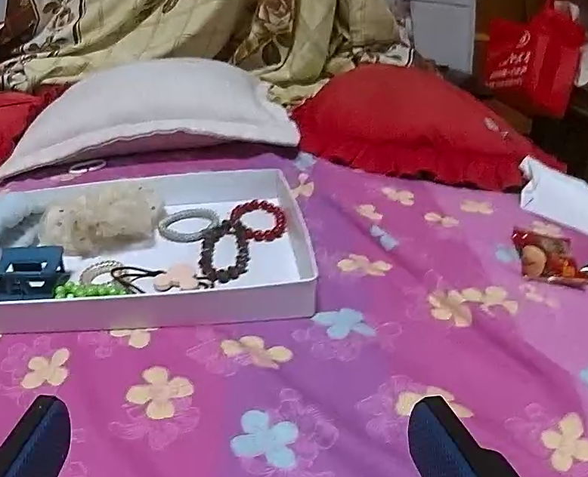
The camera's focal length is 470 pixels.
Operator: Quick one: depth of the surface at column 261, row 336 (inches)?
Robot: I'd say 12.4 inches.
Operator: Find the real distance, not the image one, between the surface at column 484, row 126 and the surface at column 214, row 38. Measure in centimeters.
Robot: Somewhere around 70.2 centimeters.
